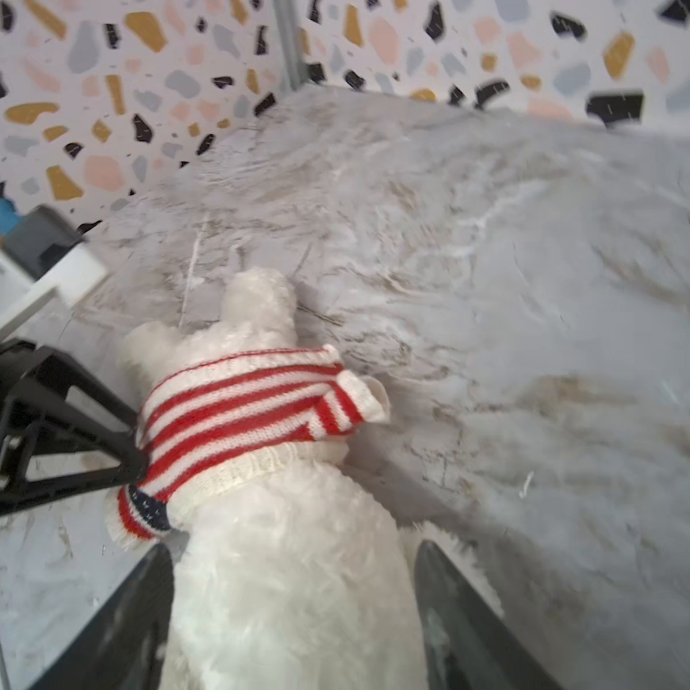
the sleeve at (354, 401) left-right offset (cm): right: 3.7
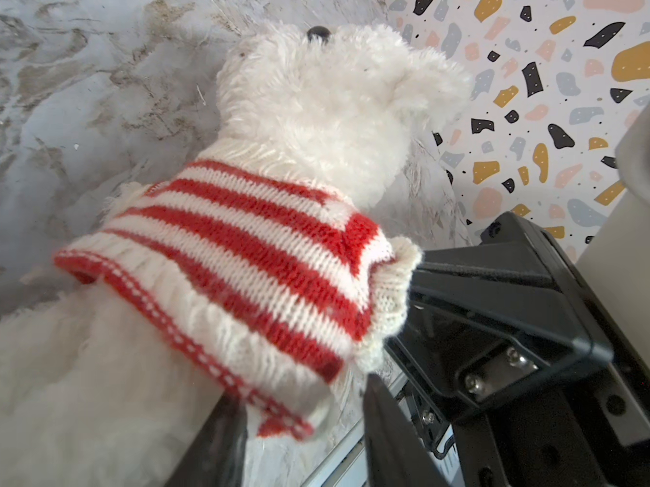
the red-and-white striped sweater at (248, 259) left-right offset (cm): left: 1.6
